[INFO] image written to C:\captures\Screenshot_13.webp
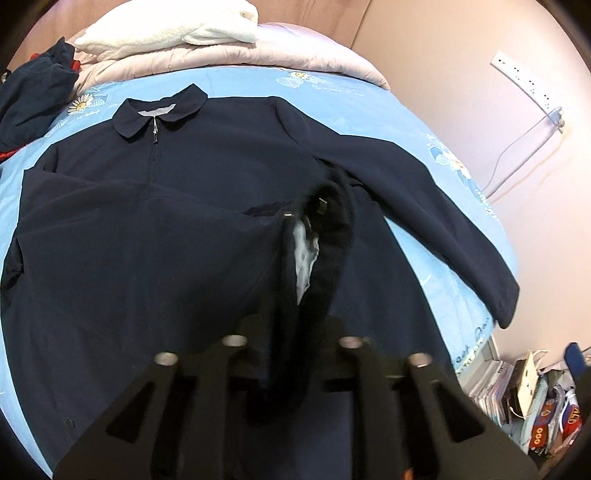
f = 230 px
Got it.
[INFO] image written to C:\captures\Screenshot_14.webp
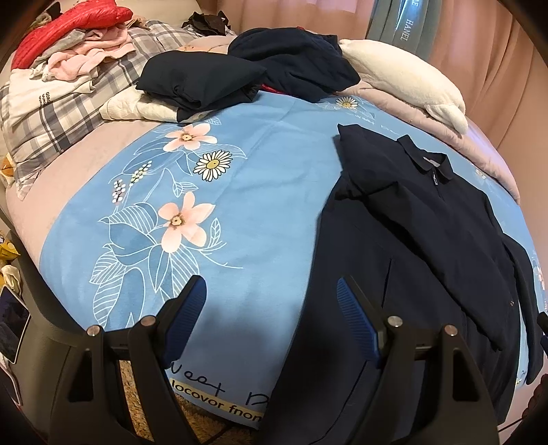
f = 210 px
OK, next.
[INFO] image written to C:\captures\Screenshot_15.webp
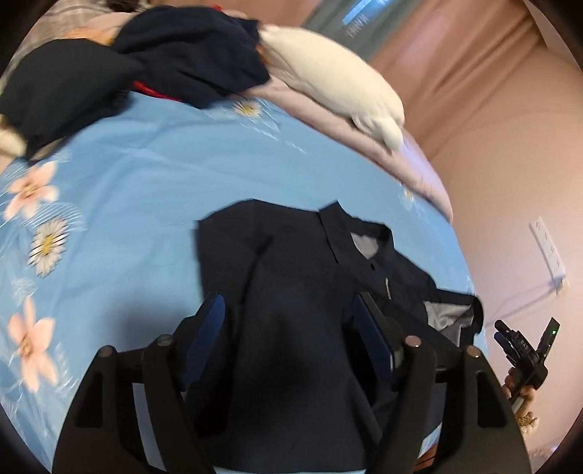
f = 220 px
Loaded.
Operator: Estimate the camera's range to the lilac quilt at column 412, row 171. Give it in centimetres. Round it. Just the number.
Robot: 73
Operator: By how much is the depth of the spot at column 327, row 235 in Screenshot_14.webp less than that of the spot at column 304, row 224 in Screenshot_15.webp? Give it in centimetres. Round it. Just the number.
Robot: 10
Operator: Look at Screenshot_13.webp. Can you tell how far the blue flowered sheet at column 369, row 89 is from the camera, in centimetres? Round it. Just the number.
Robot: 58
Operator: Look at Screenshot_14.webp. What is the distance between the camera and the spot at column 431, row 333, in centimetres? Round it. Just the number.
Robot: 6
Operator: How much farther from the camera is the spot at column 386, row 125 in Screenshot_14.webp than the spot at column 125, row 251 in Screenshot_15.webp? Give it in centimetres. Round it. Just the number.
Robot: 31
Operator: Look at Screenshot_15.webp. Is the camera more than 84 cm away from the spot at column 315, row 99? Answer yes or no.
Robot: No.
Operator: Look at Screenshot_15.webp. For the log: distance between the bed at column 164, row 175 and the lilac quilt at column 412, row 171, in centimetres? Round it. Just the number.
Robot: 80
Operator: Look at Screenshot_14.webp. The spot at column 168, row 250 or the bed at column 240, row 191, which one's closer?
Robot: spot at column 168, row 250
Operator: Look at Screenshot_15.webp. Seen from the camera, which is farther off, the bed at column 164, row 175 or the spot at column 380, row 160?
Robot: spot at column 380, row 160
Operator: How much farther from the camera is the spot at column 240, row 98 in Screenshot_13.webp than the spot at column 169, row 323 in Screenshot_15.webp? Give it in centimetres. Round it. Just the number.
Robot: 15
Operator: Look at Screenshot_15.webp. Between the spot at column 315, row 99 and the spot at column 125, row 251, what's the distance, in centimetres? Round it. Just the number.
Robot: 59
